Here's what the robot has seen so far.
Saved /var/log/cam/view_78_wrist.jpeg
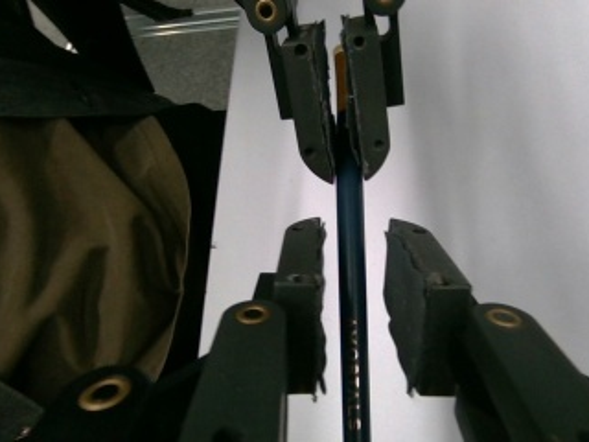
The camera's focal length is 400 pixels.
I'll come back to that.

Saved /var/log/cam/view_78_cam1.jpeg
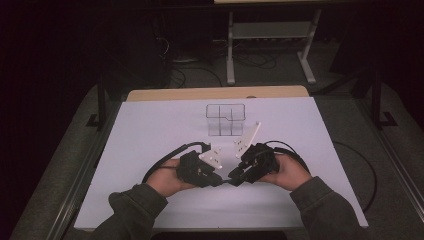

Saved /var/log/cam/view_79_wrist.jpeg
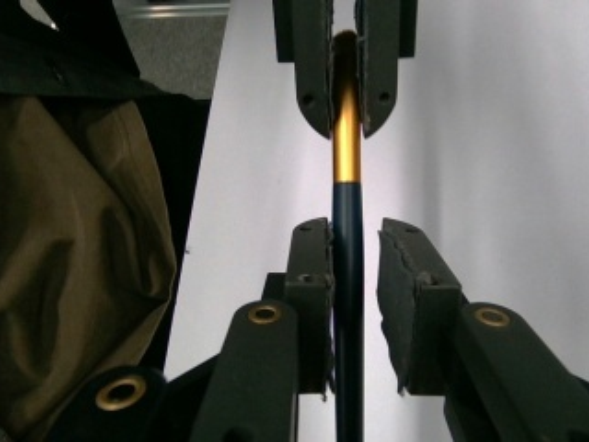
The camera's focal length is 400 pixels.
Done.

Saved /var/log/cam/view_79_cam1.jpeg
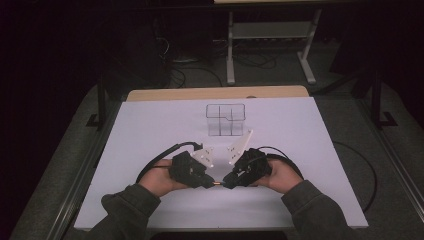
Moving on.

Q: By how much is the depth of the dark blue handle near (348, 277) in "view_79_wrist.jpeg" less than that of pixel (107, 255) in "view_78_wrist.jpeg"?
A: 8.5 inches
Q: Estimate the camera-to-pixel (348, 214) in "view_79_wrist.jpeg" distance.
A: around 3.6 inches
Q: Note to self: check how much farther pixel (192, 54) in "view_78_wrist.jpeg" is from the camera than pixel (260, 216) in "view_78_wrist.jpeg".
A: around 36.3 inches
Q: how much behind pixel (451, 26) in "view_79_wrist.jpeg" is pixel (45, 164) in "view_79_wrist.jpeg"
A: around 2.6 inches
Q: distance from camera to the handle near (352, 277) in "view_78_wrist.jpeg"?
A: around 4.1 inches
